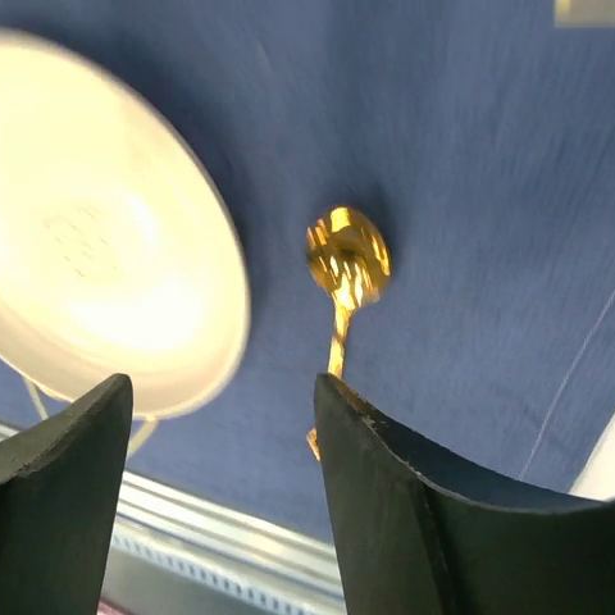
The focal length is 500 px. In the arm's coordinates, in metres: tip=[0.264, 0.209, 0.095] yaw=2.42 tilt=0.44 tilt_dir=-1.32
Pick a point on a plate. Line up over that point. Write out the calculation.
Plate: pixel (64, 221)
Where the gripper would land: (297, 247)
Error right in the image ≈ -0.121 m
Error up in the image ≈ -0.011 m (measured in the arm's xy plane; from this camera angle, the point appears above the landing spot)
Image right, in the arm's axes = (cos(yaw), sin(yaw)) = (cos(2.42), sin(2.42)) = (-0.751, 0.661)
Image up, in the arm's axes = (-sin(yaw), cos(yaw)) = (-0.661, -0.751)
Move = error right * image right + error up * image up = -0.121 * (-0.751, 0.661) + (-0.011) * (-0.661, -0.751) = (0.098, -0.072) m
Target = tip + move = (0.264, 0.209) + (0.098, -0.072) = (0.362, 0.137) m
Distance to move = sqrt(0.098^2 + (-0.072)^2) = 0.122 m
Lined up before moving (within 0.02 m)? 0.122 >= 0.02, so no
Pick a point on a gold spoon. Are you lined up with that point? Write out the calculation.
Gold spoon: pixel (346, 253)
Where the gripper would land: (297, 247)
Error right in the image ≈ 0.022 m
Error up in the image ≈ 0.009 m
Image right, in the arm's axes = (cos(yaw), sin(yaw)) = (cos(2.42), sin(2.42)) = (-0.751, 0.661)
Image up, in the arm's axes = (-sin(yaw), cos(yaw)) = (-0.661, -0.751)
Move = error right * image right + error up * image up = 0.022 * (-0.751, 0.661) + 0.009 * (-0.661, -0.751) = (-0.022, 0.008) m
Target = tip + move = (0.264, 0.209) + (-0.022, 0.008) = (0.242, 0.217) m
Distance to move = sqrt((-0.022)^2 + 0.008^2) = 0.023 m
Lined up (within 0.02 m)? 0.023 >= 0.02, so no
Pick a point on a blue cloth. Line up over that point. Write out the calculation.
Blue cloth: pixel (481, 127)
Where the gripper would land: (297, 247)
Error right in the image ≈ 0.058 m
Error up in the image ≈ 0.057 m
Image right, in the arm's axes = (cos(yaw), sin(yaw)) = (cos(2.42), sin(2.42)) = (-0.751, 0.661)
Image up, in the arm's axes = (-sin(yaw), cos(yaw)) = (-0.661, -0.751)
Move = error right * image right + error up * image up = 0.058 * (-0.751, 0.661) + 0.057 * (-0.661, -0.751) = (-0.081, -0.004) m
Target = tip + move = (0.264, 0.209) + (-0.081, -0.004) = (0.183, 0.205) m
Distance to move = sqrt((-0.081)^2 + (-0.004)^2) = 0.081 m
Lined up before moving (within 0.02 m)? 0.081 >= 0.02, so no
